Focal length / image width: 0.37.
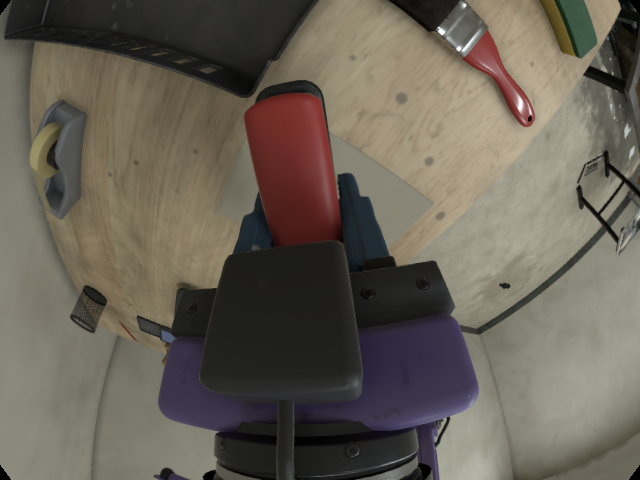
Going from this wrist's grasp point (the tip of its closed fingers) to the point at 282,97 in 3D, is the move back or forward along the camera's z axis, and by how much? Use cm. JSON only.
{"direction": "back", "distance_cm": 7.6}

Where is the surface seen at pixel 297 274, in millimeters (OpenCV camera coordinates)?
(-5, 7, 50)

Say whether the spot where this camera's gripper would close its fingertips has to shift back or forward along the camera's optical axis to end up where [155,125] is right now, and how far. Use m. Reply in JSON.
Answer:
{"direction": "forward", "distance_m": 0.027}

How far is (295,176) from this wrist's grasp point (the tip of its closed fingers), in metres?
0.061

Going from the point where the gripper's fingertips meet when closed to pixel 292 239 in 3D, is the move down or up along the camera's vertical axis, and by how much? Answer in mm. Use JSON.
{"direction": "down", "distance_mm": 29}

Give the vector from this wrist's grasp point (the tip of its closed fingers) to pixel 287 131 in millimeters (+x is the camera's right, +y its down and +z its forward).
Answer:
(-5, -13, -70)

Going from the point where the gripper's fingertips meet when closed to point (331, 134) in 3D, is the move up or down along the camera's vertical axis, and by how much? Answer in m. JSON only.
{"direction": "up", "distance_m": 0.071}

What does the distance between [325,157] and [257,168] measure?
0.029 meters

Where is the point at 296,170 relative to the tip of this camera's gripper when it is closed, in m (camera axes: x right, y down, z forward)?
(-0.002, 0.001, -0.062)

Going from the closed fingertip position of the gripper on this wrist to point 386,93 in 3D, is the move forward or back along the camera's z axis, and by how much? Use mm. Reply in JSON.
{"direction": "forward", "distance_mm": 26}

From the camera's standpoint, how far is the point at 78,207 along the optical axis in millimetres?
234

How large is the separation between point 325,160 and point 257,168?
0.029 metres

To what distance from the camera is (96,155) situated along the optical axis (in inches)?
7.40

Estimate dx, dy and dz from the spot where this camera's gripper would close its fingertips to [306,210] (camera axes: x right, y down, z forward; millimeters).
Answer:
(2, 16, -53)

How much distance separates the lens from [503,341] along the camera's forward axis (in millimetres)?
2639

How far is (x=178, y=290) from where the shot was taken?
0.355 metres

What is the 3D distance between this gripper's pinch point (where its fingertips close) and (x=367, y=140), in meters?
0.106

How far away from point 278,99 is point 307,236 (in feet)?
0.204

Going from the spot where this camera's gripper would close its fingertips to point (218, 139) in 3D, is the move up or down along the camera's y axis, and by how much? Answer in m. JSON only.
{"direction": "up", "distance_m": 0.071}

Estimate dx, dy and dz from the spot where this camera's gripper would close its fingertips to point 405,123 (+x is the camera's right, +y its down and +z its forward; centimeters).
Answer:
(9.1, -8.5, 4.6)
